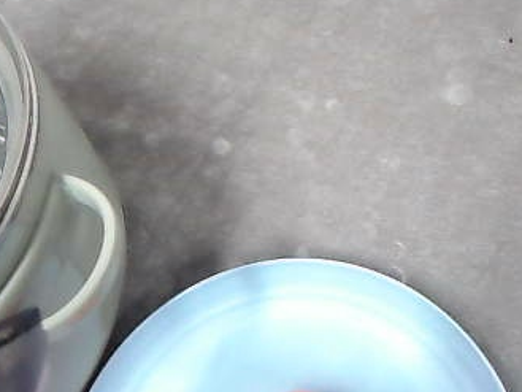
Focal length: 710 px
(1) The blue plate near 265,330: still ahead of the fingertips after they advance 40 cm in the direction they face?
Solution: no
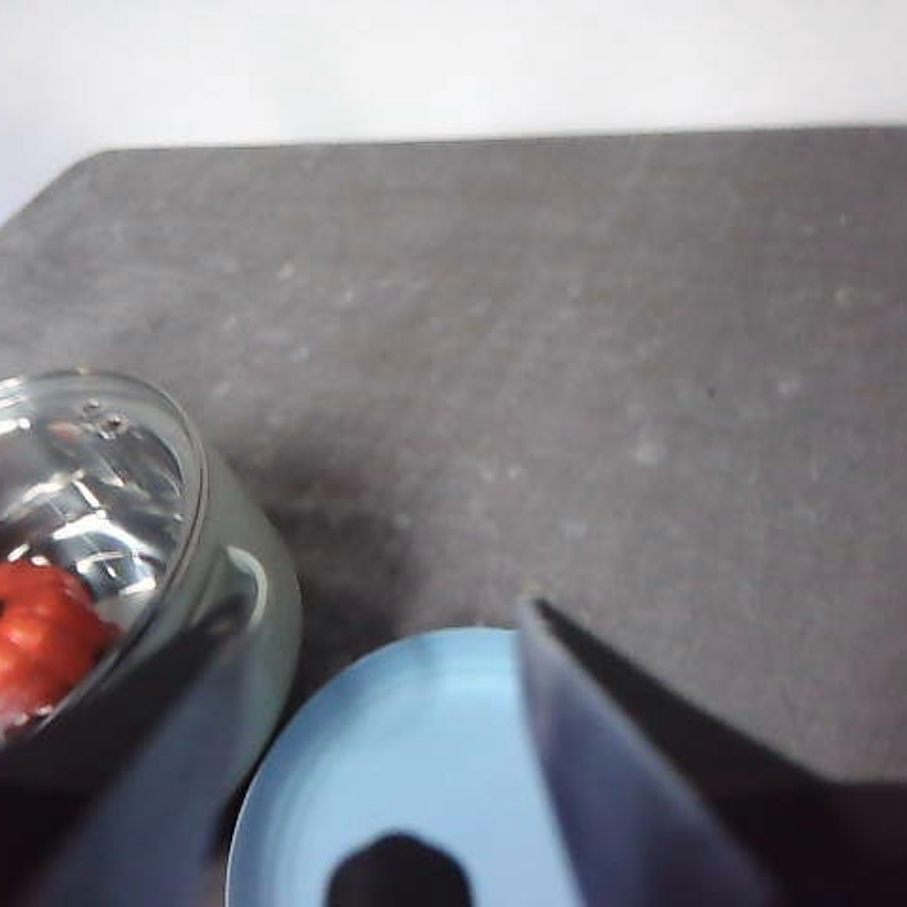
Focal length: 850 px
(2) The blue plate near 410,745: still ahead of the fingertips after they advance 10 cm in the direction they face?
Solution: yes
